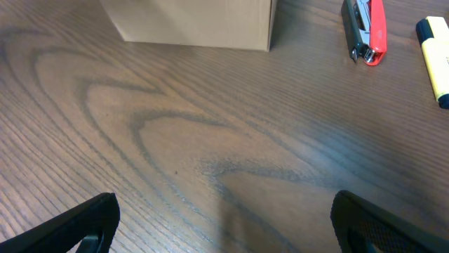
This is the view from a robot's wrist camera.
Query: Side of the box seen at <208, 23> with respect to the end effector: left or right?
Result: Easy: left.
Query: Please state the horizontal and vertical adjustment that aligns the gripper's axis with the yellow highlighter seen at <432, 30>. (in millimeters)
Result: Needs 221 millimetres right and 63 millimetres up to point at the yellow highlighter seen at <432, 30>.
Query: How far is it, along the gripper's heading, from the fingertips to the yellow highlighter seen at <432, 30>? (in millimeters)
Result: About 190 millimetres.
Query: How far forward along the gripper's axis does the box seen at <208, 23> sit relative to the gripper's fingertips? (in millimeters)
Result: Still 197 millimetres.
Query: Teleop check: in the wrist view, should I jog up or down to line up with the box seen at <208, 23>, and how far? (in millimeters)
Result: Roughly 69 millimetres up.
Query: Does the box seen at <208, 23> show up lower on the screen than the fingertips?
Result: No.
